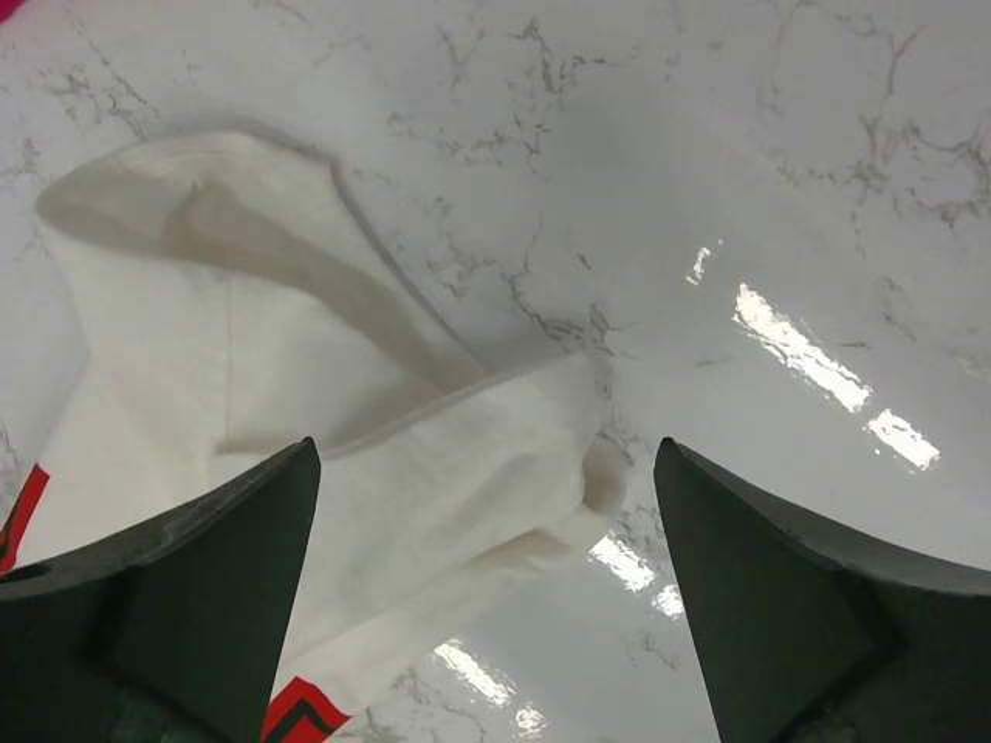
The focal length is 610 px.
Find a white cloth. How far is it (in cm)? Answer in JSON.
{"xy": [250, 324], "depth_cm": 21.6}
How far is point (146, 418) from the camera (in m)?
0.235
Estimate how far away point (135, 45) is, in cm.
23.1
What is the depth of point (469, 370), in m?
0.229
